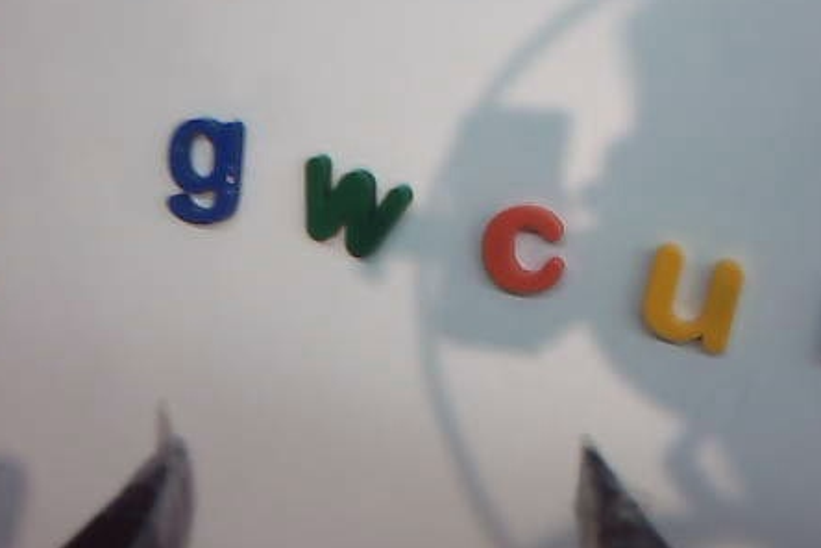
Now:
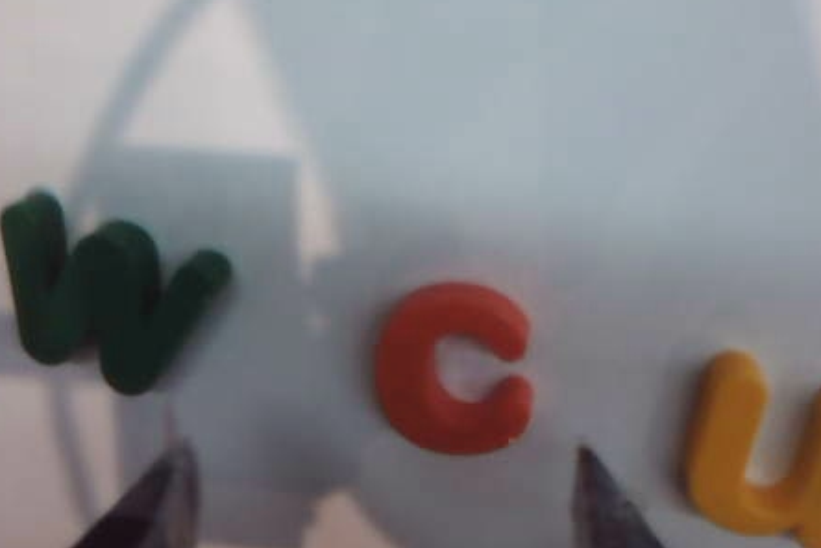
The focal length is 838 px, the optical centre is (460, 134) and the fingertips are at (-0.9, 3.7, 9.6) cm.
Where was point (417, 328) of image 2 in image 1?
[506, 228]
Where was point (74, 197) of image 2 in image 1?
[339, 158]
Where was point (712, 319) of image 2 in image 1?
[660, 224]
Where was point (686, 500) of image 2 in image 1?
[643, 324]
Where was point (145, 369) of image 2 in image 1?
[367, 245]
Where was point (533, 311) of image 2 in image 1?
[567, 220]
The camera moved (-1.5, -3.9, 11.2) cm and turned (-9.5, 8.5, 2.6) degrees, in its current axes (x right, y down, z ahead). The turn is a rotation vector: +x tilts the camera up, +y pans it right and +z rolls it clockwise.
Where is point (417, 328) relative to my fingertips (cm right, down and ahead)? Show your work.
In image 1: (506, 228)
Lens distortion: small
Corrected for the turn = (506, 228) rotated by (9.5, -8.5, -2.6) degrees = (382, 89)
Parallax in y = 89 - 328 = -239 px
Pixels from centre = 89 - 134 = -45 px
Depth = (focal length * move down - pixels from centre * move ahead) / parallax = (838 * (-3.9) - (-45) * 11.2) / (-239) = (-3268.2 - (-504)) / (-239) = -2764.2 / (-239) = 11.6 cm
Right of the camera = (x - centre x) * depth / focal length = (417 - 460) * 11.6 / 838 = -0.6 cm
Down from the camera = (y - centre y) * depth / focal length = (328 - 134) * 11.6 / 838 = 2.7 cm
Offset = (right, down, depth) - fingertips = (-0.6, 2.7, 11.6) - (-0.9, 3.7, 9.6) = (0.3, -1.0, 2.0) cm
Between the fingers? no
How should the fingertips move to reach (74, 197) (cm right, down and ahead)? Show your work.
In image 1: (339, 158)
Lens distortion: small
Corrected for the turn = (339, 158) rotated by (9.5, -8.5, -2.6) degrees = (204, 25)
Parallax in y = 25 - 197 = -172 px
Pixels from centre = 25 - 134 = -109 px
Depth = (focal length * move down - pixels from centre * move ahead) / parallax = (838 * (-3.9) - (-109) * 11.2) / (-172) = (-3268.2 - (-1220.8)) / (-172) = -2047.4 / (-172) = 11.9 cm
Right of the camera = (x - centre x) * depth / focal length = (74 - 460) * 11.9 / 838 = -5.5 cm
Down from the camera = (y - centre y) * depth / focal length = (197 - 134) * 11.9 / 838 = 0.9 cm
Offset = (right, down, depth) - fingertips = (-5.5, 0.9, 11.9) - (-0.9, 3.7, 9.6) = (-4.6, -2.8, 2.3) cm
Between the fingers? no
